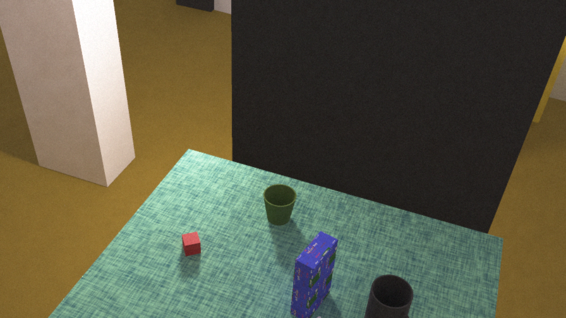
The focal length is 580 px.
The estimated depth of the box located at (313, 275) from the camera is 1.13 metres.
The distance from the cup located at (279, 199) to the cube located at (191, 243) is 0.26 metres.
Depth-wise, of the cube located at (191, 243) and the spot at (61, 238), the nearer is the cube located at (191, 243).
